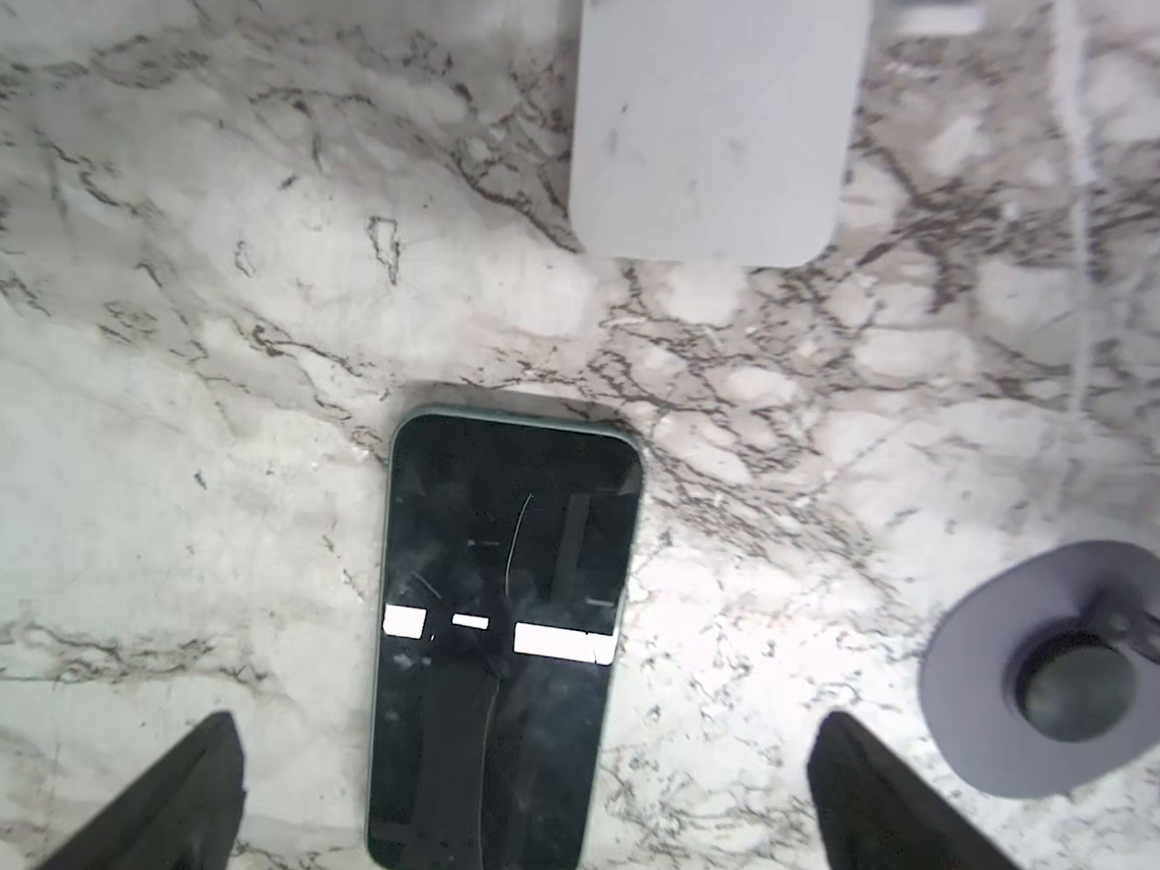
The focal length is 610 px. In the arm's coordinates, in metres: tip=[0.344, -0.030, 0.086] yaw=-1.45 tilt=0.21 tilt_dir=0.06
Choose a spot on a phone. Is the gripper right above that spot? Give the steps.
Phone: at (512, 495)
Spot straight below the gripper: (513, 518)
Error right in the image ≈ 0.000 m
Error up in the image ≈ 0.007 m
Image right, in the arm's axes = (cos(yaw), sin(yaw)) = (cos(-1.45), sin(-1.45)) = (0.121, -0.993)
Image up, in the arm's axes = (-sin(yaw), cos(yaw)) = (0.993, 0.121)
Move = error right × image right + error up × image up = 0.000 × (0.121, -0.993) + 0.007 × (0.993, 0.121) = (0.007, 0.001) m
Goal = tip + move = (0.344, -0.030) + (0.007, 0.001) = (0.351, -0.029) m
Length of the move = √(0.007² + 0.001²) = 0.007 m
Lined up (within 0.02 m)? 0.007 < 0.02, so yes
